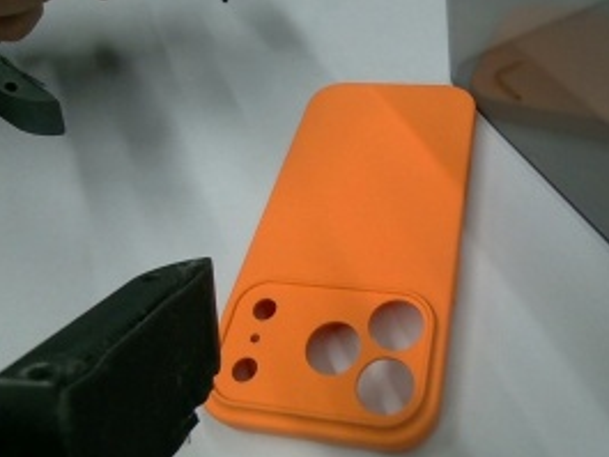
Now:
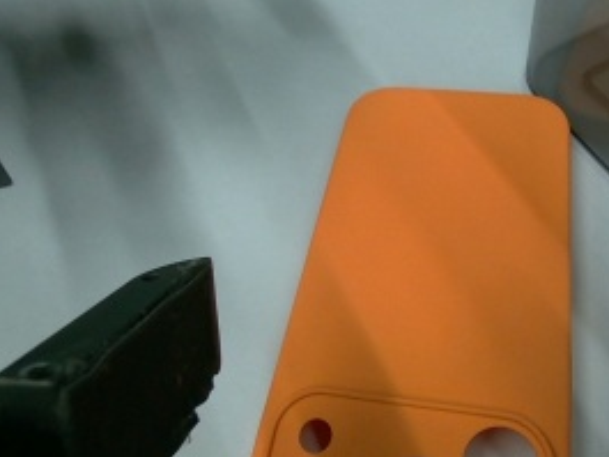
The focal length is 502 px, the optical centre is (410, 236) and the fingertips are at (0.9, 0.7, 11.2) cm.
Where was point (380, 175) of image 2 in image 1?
[328, 143]
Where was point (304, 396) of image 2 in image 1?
[258, 284]
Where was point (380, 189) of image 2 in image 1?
[327, 153]
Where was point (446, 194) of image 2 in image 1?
[377, 155]
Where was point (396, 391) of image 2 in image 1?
[324, 279]
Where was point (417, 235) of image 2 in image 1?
[352, 182]
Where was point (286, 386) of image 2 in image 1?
[246, 280]
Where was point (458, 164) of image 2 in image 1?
[388, 134]
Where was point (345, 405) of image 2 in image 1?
[287, 289]
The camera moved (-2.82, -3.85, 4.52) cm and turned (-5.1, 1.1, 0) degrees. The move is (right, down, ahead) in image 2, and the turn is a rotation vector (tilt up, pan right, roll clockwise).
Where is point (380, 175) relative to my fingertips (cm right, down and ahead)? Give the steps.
In image 1: (328, 143)
Lens distortion: small
Corrected for the turn = (328, 143) rotated by (5.1, -1.1, 0) degrees = (316, 95)
Shift in y = 95 - 175 = -80 px
Pixels from centre = 95 - 236 = -141 px
Depth = (focal length × move down - pixels from centre × move ahead) / shift = (502 × (-3.85) - (-141) × 4.52) / (-80) = (-1932.7 - (-637.32)) / (-80) = -1295.38 / (-80) = 16.2 cm
Right of the camera = (x - centre x) × depth / focal length = (380 - 410) × 16.2 / 502 = -1.0 cm
Down from the camera = (y - centre y) × depth / focal length = (175 - 236) × 16.2 / 502 = -2.0 cm
From the fingertips = (right, down, depth) - fingertips = (-1.0, -2.0, 16.2) - (0.9, 0.7, 11.2) = (-1.9, -2.7, 5.0) cm
Is that point where the fingertips would close? no
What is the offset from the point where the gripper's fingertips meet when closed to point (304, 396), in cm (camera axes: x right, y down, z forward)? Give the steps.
In image 1: (258, 284)
Lens distortion: small
Corrected for the turn = (258, 284) rotated by (5.1, -1.1, 0) degrees = (248, 239)
Shift in y = 239 - 396 = -157 px
Pixels from centre = 239 - 236 = 3 px
Depth = (focal length × move down - pixels from centre × move ahead) / shift = (502 × (-3.85) - 3 × 4.52) / (-157) = (-1932.7 - 13.56) / (-157) = -1946.26 / (-157) = 12.4 cm
Right of the camera = (x - centre x) × depth / focal length = (304 - 410) × 12.4 / 502 = -2.6 cm
Down from the camera = (y - centre y) × depth / focal length = (396 - 236) × 12.4 / 502 = 4.0 cm
From the fingertips = (right, down, depth) - fingertips = (-2.6, 4.0, 12.4) - (0.9, 0.7, 11.2) = (-3.5, 3.3, 1.2) cm
Is that point where the fingertips would close? no
